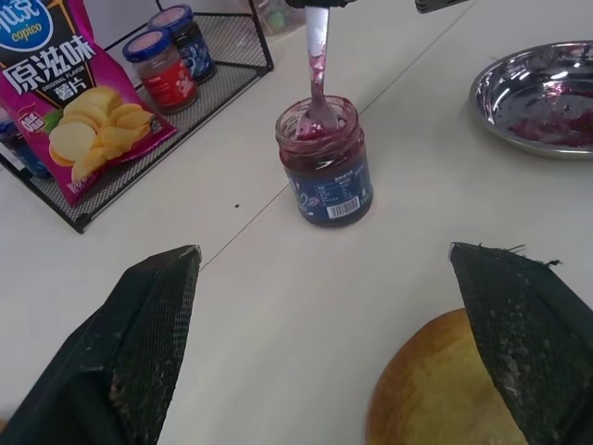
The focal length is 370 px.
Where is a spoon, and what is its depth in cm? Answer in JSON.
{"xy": [318, 122], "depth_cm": 22.8}
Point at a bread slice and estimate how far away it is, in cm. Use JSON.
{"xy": [435, 396], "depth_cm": 16.8}
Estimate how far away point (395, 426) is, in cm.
16.4
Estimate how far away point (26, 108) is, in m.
0.310
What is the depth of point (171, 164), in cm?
39.0
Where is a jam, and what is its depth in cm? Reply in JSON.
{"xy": [326, 166], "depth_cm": 22.7}
